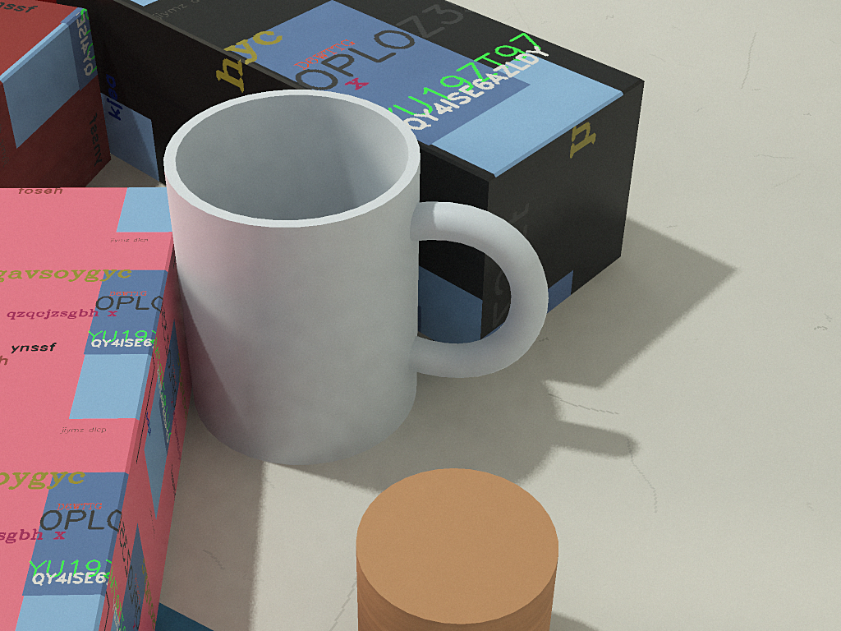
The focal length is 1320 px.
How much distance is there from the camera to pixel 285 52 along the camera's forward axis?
412 mm

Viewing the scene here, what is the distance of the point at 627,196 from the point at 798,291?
65 mm

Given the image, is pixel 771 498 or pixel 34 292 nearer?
pixel 34 292

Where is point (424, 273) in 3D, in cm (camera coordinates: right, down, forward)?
(0.1, -1.3, 39.7)

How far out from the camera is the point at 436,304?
1.312 ft

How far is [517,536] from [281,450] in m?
0.094

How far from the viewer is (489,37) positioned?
1.382 feet

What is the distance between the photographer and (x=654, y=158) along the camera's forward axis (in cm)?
49.4

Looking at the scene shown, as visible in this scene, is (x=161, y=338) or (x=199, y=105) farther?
(x=199, y=105)

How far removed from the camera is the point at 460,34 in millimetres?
423

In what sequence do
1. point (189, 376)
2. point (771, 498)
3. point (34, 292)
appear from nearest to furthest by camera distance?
point (34, 292) < point (771, 498) < point (189, 376)

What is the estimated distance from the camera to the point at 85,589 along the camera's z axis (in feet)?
0.869

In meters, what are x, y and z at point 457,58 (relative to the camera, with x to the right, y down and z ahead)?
(0.012, -0.080, 0.410)

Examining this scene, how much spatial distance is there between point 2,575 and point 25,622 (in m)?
0.014

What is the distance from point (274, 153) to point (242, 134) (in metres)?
0.012

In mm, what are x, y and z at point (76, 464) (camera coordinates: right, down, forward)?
(-76, 33, 292)

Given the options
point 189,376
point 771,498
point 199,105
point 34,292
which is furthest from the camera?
point 199,105

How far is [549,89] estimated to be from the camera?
1.298 ft

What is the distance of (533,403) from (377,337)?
0.063 m

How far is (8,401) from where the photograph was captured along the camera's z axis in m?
0.307

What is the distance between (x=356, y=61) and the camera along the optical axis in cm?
40.8

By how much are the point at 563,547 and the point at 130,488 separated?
0.117m

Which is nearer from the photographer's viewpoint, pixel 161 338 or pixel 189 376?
pixel 161 338
